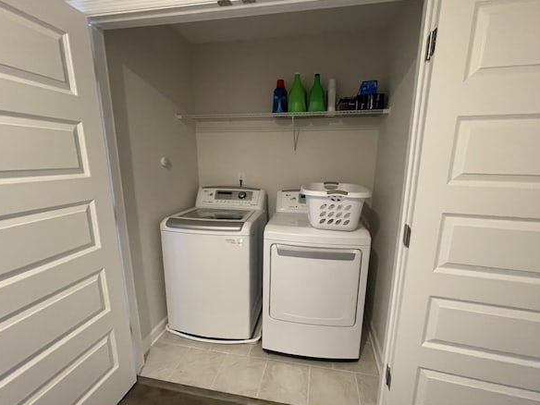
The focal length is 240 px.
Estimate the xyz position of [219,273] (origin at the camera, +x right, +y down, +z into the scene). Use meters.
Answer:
(-0.34, 0.49, 1.63)

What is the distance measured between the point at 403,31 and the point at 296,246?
1.46 metres

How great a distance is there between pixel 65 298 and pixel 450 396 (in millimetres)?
1747

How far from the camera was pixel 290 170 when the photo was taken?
215 cm

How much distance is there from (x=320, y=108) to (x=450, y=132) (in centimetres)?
113

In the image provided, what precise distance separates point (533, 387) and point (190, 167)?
242 cm

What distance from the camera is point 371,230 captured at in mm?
1940

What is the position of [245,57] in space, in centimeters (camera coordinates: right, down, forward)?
(-21, -125, 208)

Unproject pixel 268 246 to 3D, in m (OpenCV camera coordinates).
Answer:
(-0.01, 0.28, 1.49)

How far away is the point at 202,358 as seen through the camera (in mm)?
1658

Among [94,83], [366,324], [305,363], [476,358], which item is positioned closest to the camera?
[476,358]

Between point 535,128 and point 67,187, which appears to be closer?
point 535,128

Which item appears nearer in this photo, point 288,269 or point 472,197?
point 472,197

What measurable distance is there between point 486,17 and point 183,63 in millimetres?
2003

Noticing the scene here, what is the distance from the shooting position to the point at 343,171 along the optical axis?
6.78 ft

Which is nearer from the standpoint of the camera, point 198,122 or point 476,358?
point 476,358

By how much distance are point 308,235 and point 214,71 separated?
5.64 feet

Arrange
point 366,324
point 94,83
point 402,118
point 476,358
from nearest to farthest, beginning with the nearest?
point 476,358, point 94,83, point 402,118, point 366,324

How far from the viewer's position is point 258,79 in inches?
82.2

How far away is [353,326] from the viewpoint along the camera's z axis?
4.92ft

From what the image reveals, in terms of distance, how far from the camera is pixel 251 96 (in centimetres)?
213

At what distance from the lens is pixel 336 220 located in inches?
56.7

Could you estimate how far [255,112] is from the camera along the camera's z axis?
2133 mm
